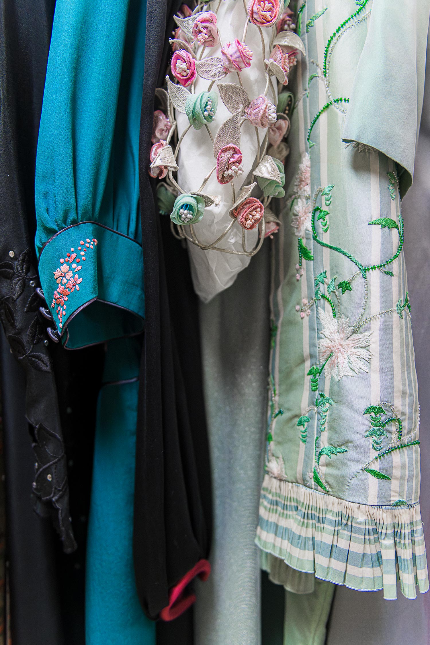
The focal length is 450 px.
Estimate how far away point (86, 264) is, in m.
0.395
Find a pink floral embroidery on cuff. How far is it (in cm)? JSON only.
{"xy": [69, 277], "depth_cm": 39.4}
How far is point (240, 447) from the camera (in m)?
0.547
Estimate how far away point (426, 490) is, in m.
0.498
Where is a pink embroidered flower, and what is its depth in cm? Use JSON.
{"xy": [304, 177], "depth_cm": 47.5}
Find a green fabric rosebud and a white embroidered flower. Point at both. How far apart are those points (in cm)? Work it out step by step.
Green fabric rosebud: pixel (273, 184), depth ≈ 42.9 cm
White embroidered flower: pixel (342, 347), depth ≈ 43.2 cm
Offset across the image ≈ 17.1 cm
Depth offset = 43.2 − 42.9 = 0.3 cm
Distance = √(offset across the image² + depth offset²) = √(17.1² + 0.3²) = 17.1 cm
